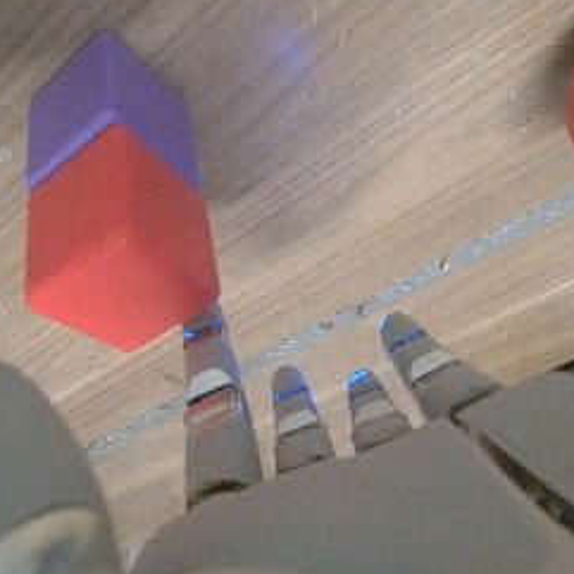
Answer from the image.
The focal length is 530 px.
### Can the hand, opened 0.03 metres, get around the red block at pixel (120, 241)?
no

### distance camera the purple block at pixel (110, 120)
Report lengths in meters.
0.154 metres

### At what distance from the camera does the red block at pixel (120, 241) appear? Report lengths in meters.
0.136 metres

